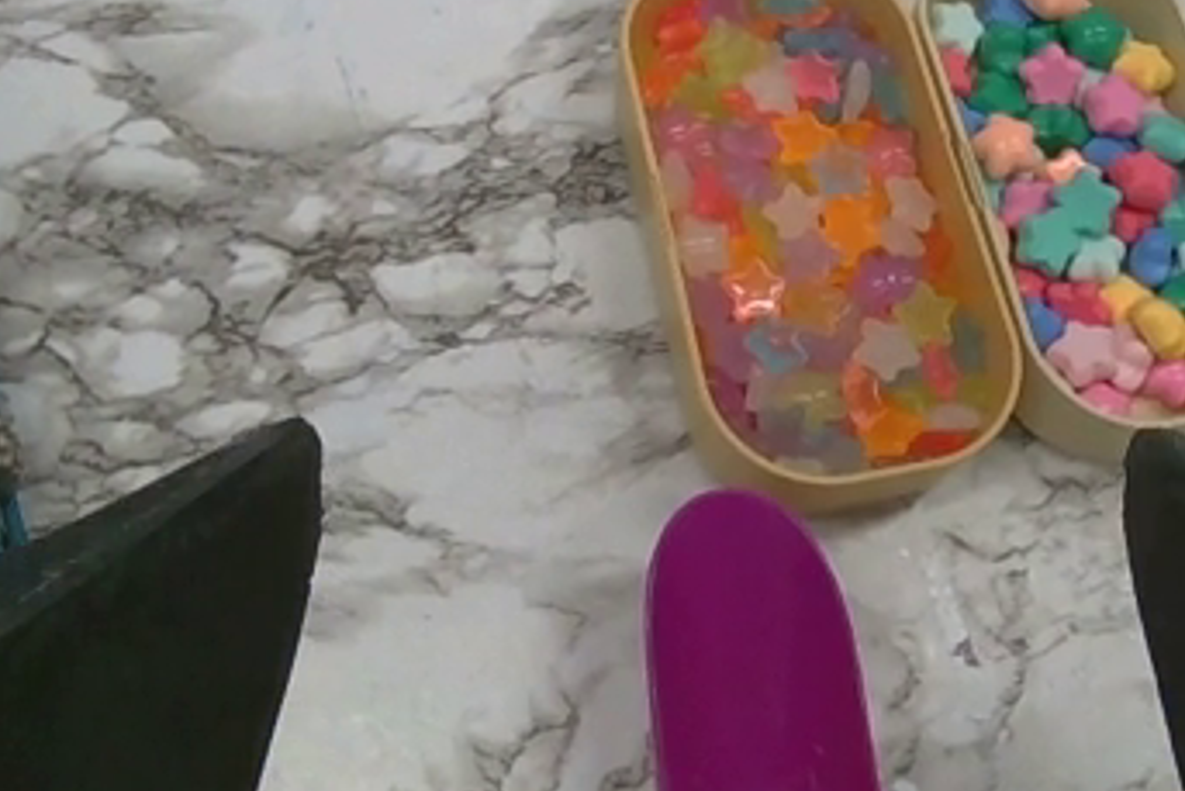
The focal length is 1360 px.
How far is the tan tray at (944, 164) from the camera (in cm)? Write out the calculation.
Physical size: about 10.8 cm
Edges: (652, 262), (972, 188)
Size in pixels = sqrt((972 - 652)^2 + (262 - 188)^2) = 328 px
Distance from the camera = focal length * physical size / size in pixels = 1360 * 10.8 / 328 = 44.8 cm
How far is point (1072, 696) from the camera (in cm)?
42.1
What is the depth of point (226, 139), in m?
0.45
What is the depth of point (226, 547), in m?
0.12
